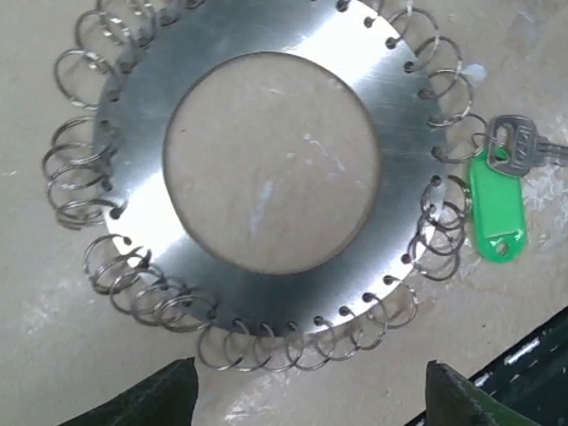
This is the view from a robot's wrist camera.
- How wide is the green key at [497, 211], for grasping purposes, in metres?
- Around 0.022 metres
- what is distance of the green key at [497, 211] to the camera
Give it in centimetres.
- Around 22.0 centimetres
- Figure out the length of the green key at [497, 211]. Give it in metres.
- Around 0.039 metres
